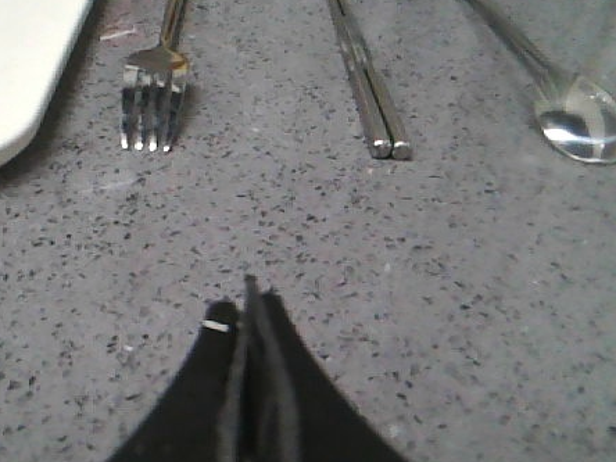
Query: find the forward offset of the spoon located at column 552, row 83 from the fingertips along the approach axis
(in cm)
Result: Along the gripper's pointing direction, the spoon located at column 552, row 83 lies ahead of the fingertips by 19.3 cm.
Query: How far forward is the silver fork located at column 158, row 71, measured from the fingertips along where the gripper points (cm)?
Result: Moving straight along its axis, the tool tip reaches the level of the silver fork located at column 158, row 71 after 15.2 cm.
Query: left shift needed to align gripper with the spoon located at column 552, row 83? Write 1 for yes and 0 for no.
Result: 0
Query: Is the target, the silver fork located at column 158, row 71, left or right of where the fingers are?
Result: Relative to my fingers, the silver fork located at column 158, row 71 is on my left.
